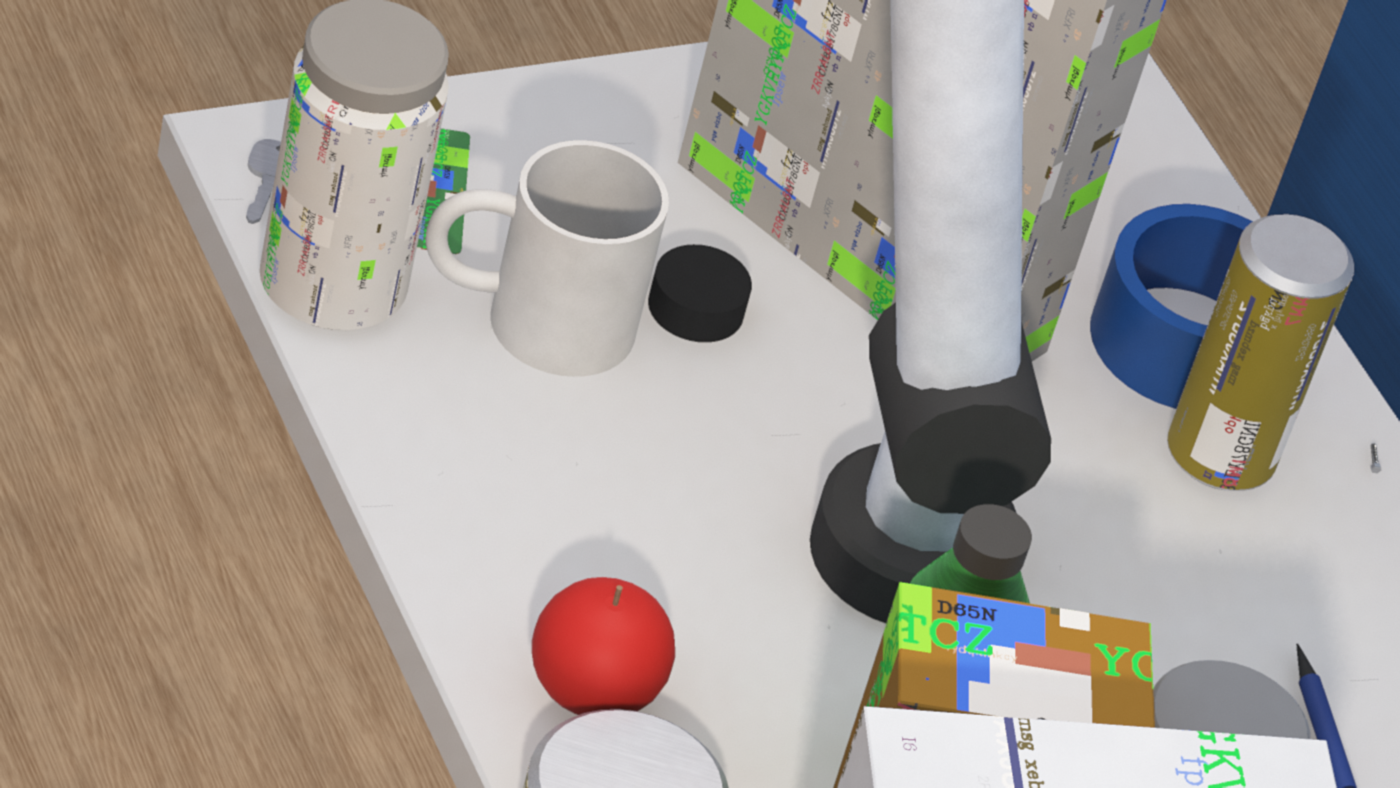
depth of the spot at pixel (269,546)
I need it in m. Just the number.
Answer:
2.84
distance camera the key near (264,170)
I need it in m. Just the number.
Answer:
2.17
Find the distance between the jar near (355,164) and the camera. I need it in m. Just the number.
Answer:
2.03
Is the spot at pixel (447,785) or is the cap near (699,293) the farther one from the camera?
Answer:
spot at pixel (447,785)
